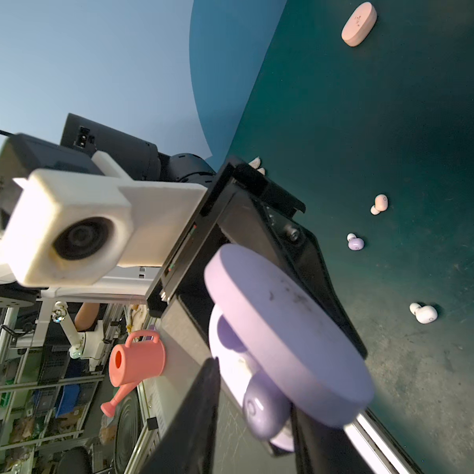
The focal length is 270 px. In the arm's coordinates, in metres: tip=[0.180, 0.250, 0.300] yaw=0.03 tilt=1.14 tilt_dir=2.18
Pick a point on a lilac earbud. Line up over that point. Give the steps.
Lilac earbud: at (270, 415)
Where the gripper would land: (251, 367)
Gap right in the picture ≈ 0.009 m
Gap up in the picture ≈ -0.012 m
Picture right, in the arm's axes = (cos(yaw), sin(yaw)) = (cos(0.03), sin(0.03)) = (1.000, 0.030)
Picture up, in the arm's axes = (-sin(yaw), cos(yaw)) = (-0.030, 1.000)
Move = gap right · picture right + gap up · picture up = 0.009 · (1.000, 0.030) + (-0.012) · (-0.030, 1.000) = (0.009, -0.012) m
New position = tip + move = (0.180, 0.250) + (0.009, -0.012) = (0.189, 0.238) m
Distance to move = √(0.009² + (-0.012)²) = 0.015 m
Lined up already (within 0.02 m)? 0.015 < 0.02, so yes
